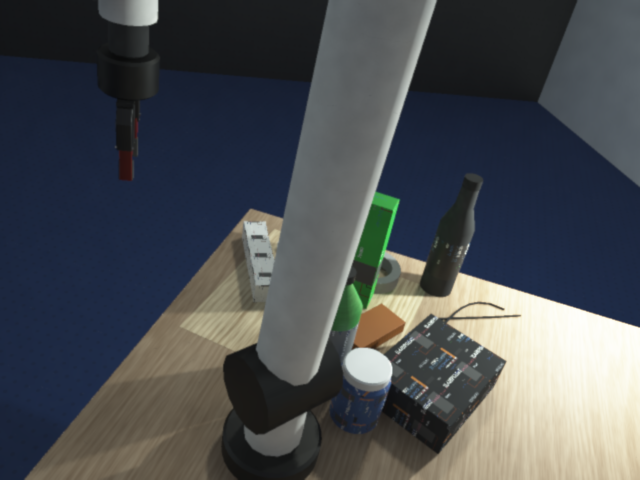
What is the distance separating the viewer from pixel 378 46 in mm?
383

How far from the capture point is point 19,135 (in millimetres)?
2872

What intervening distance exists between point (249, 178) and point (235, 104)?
0.92 metres

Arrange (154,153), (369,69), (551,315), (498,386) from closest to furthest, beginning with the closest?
(369,69) < (498,386) < (551,315) < (154,153)

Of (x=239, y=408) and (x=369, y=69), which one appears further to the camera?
(x=239, y=408)

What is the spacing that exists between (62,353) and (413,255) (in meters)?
1.47

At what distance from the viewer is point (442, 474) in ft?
2.43

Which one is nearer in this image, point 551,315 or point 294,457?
point 294,457

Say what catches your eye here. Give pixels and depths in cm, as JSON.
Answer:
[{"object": "box", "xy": [438, 381], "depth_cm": 79.1}]

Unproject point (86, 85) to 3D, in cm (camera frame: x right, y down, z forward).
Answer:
(-141.4, -93.5, 348.5)

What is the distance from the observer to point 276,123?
3.47 meters

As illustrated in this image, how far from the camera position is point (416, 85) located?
4.30 meters

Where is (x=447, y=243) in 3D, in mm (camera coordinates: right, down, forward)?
(216, 6, 976)

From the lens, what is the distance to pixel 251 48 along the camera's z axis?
3916 millimetres

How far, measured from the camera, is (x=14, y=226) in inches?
89.98

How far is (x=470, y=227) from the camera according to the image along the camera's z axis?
96.3cm

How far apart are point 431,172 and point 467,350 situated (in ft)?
8.22

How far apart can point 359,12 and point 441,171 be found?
300.4 centimetres
